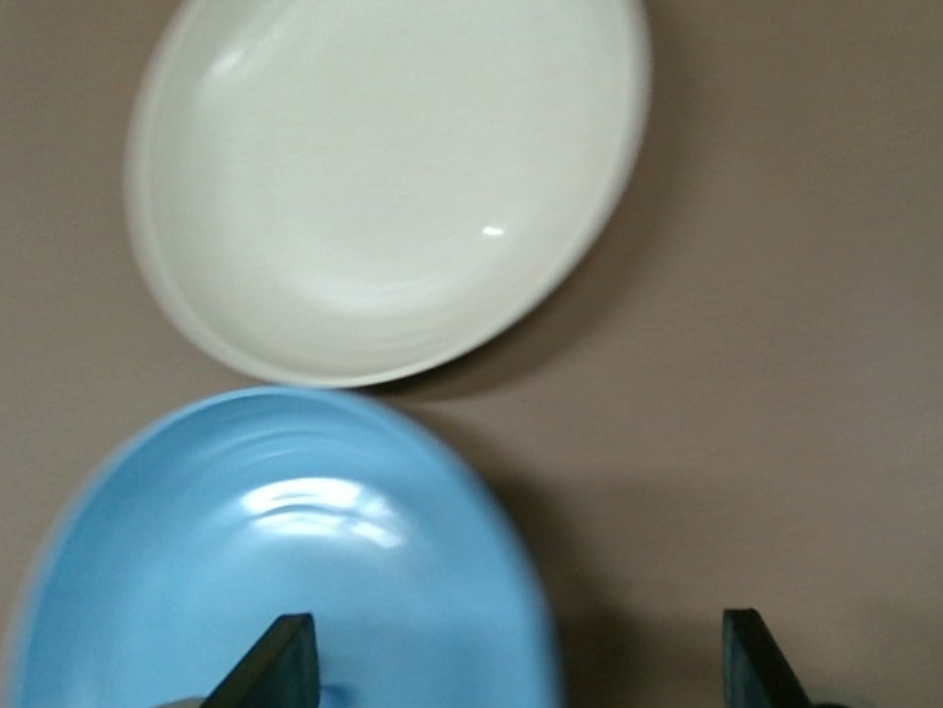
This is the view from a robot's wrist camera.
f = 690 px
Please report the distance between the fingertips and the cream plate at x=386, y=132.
199 millimetres.
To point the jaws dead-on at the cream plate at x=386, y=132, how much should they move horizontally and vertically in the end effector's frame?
59 millimetres to the left, 141 millimetres up.
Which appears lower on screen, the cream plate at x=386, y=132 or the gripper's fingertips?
The gripper's fingertips.
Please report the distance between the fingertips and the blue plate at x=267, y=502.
132 millimetres.
